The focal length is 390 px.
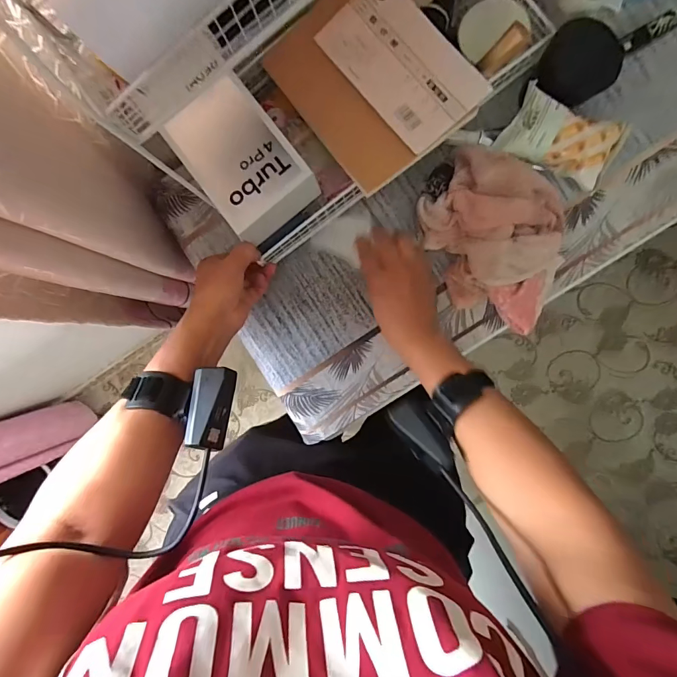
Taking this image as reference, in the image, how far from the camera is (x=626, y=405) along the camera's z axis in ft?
4.09

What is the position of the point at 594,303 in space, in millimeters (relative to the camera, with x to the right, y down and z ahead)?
(753, -105, 1203)

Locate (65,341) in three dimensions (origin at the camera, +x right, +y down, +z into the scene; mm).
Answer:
(-662, 6, 920)

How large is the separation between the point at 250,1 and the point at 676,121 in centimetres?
49.1

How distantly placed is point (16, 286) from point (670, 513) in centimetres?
174.6

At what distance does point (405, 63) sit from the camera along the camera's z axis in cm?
39.8

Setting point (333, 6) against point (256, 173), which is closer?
point (256, 173)

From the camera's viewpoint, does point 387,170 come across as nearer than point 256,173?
No

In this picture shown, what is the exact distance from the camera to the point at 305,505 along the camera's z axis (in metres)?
0.35

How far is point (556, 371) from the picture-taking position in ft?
4.07

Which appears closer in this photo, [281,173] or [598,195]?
[281,173]

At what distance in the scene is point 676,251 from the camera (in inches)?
47.39

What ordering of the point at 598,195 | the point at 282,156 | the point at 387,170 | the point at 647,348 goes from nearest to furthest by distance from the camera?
1. the point at 282,156
2. the point at 387,170
3. the point at 598,195
4. the point at 647,348

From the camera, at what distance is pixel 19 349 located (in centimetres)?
82.1

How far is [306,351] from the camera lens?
0.50m

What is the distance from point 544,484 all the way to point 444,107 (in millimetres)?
362

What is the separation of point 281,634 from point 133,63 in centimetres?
34.0

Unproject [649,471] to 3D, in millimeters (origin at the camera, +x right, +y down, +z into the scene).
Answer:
(957, 411, 1279)

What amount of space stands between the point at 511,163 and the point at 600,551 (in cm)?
34.4

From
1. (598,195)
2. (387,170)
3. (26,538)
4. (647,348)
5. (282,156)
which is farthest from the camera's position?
(647,348)

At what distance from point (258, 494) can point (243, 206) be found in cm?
27.4

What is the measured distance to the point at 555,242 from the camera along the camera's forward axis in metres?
0.41

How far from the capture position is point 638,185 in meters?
0.47
